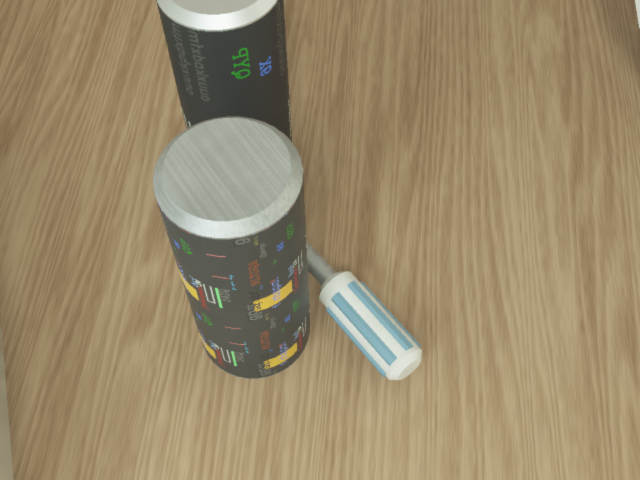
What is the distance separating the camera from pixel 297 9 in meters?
0.515

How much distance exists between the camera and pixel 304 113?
470 mm

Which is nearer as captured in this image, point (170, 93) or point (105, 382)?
point (105, 382)

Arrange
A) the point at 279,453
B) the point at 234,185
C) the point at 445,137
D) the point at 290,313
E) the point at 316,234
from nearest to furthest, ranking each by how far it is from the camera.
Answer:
the point at 234,185 < the point at 290,313 < the point at 279,453 < the point at 316,234 < the point at 445,137

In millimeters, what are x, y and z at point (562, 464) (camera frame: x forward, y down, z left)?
(362, 100, -108)

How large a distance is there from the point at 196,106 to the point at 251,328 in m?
0.108

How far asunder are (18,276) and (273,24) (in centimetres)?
18.9

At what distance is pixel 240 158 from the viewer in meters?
0.286

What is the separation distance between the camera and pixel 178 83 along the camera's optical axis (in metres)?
0.369

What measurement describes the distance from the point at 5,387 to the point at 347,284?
0.169 meters

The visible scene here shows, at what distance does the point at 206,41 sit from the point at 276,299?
10.9 cm

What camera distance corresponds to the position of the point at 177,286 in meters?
0.411

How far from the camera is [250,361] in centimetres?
36.3

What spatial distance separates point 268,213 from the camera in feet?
0.902

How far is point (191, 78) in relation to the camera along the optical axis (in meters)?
0.354

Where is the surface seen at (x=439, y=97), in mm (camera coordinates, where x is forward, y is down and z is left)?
(475, -83, -70)

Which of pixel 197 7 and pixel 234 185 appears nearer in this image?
pixel 234 185
